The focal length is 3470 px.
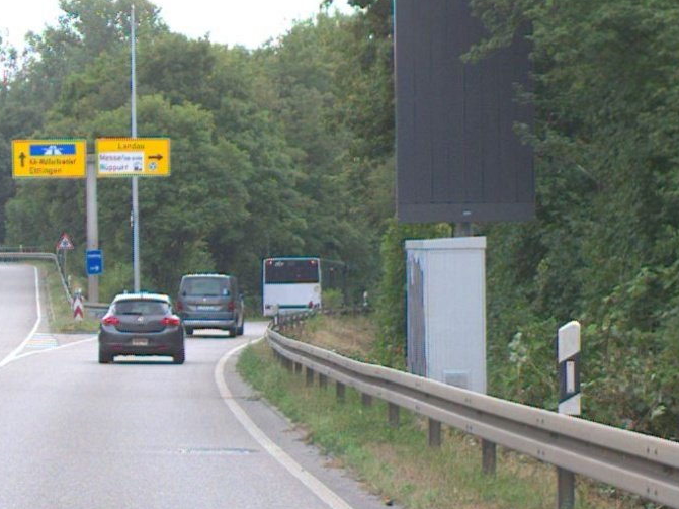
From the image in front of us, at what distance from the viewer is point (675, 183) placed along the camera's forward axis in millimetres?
38464

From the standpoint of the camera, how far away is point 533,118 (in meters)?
42.6

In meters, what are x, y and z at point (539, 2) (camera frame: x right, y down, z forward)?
(2.32, -2.91, 40.72)

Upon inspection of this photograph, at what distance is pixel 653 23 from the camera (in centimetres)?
3827

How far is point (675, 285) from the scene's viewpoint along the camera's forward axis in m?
38.2

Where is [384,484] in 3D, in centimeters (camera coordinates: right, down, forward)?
(34, 174, 2640)

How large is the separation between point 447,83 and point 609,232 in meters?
5.62

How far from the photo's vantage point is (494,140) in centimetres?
4262

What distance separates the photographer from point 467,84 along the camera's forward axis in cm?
4268

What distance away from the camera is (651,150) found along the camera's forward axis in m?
39.5

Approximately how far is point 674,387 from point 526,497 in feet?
36.8

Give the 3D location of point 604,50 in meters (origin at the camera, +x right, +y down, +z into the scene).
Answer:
(3.13, -2.40, 41.40)

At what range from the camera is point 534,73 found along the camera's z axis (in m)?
42.6

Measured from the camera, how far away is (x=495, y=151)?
42.6m
